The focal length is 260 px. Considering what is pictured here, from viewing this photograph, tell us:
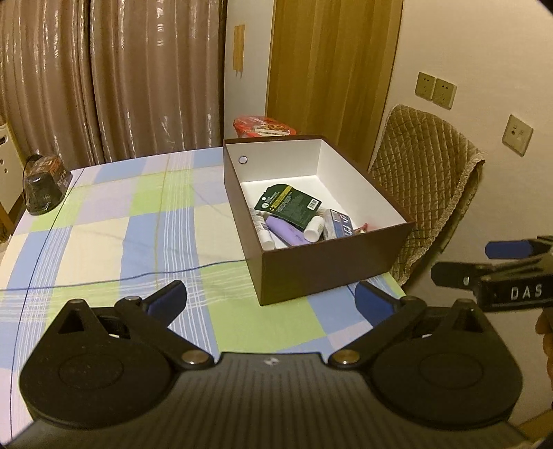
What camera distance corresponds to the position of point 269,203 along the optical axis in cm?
48.1

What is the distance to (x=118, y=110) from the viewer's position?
125.6 cm

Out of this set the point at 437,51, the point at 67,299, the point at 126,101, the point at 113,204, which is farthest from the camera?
the point at 126,101

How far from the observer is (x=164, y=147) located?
151.4cm

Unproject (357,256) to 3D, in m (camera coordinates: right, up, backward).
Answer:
(0.121, -0.050, -0.345)

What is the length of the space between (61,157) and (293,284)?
1688mm

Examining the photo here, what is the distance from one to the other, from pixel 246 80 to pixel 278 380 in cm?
104.5

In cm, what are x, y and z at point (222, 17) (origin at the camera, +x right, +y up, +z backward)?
(-26.9, 112.2, -108.2)

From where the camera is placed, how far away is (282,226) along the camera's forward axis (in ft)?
1.481

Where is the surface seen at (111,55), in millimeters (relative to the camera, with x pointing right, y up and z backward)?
(-916, 946, -1034)

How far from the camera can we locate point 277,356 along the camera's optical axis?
60 millimetres

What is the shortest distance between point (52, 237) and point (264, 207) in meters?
0.470

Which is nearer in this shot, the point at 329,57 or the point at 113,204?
the point at 113,204

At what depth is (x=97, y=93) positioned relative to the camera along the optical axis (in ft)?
3.585

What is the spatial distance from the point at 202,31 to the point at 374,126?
1.066 m

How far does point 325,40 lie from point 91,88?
128.2 cm

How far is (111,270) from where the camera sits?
0.376 meters

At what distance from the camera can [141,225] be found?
0.468 metres

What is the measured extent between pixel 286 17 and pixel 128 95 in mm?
1095

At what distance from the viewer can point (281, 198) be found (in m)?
0.491

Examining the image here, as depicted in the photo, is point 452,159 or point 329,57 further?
point 329,57

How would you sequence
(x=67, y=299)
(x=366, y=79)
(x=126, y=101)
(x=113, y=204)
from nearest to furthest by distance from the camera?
(x=67, y=299)
(x=113, y=204)
(x=366, y=79)
(x=126, y=101)
